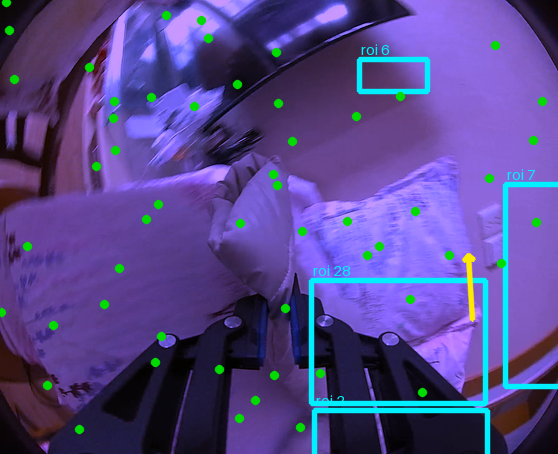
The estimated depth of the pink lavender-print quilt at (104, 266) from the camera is 12.0 cm.
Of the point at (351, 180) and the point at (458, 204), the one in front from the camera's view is the point at (458, 204).
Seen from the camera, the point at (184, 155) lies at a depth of 53.4 cm.
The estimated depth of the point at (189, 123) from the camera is 50.5 cm.
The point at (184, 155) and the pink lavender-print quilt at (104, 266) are 49.3 cm apart.
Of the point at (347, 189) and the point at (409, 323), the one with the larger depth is the point at (347, 189).
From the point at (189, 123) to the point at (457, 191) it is 76.0 cm.
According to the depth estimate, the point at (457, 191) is 42.2 cm from the camera.
